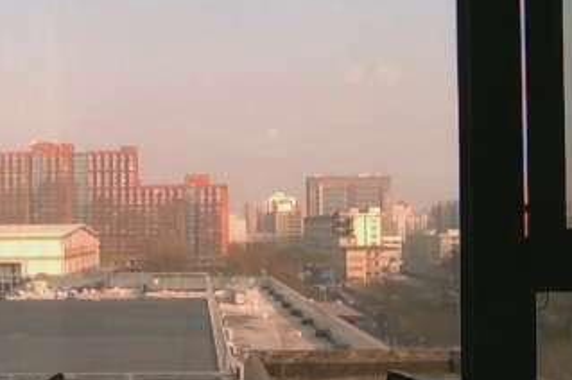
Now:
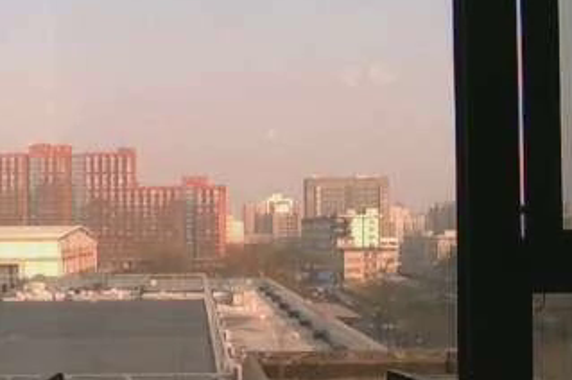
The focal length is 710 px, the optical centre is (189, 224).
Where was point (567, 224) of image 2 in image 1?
[570, 223]
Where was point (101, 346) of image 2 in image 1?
[103, 345]
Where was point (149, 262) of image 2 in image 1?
[151, 261]
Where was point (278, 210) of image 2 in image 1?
[281, 209]
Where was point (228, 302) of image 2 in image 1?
[230, 300]
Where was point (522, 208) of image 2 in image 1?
[525, 207]
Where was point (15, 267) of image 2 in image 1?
[17, 266]
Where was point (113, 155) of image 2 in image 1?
[116, 153]
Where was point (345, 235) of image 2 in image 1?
[347, 234]
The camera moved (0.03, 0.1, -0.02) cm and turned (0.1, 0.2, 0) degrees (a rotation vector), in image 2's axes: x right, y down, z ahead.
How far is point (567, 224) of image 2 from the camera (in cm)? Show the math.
Match in image 1: (570, 223)
Lens distortion: small
Corrected for the turn = (570, 223) rotated by (-0.1, -0.2, 0) degrees = (567, 224)
Disparity in x = 567 - 567 = 0 px, too small to triangulate
Depth by eye ~ 142.3 cm
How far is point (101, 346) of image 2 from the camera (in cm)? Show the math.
Match in image 1: (103, 345)
Lens distortion: small
Corrected for the turn = (103, 345) rotated by (-0.1, -0.2, 0) degrees = (100, 346)
Disparity in x = 100 - 101 = -1 px, too small to triangulate
Depth by eye ~ 139.9 cm
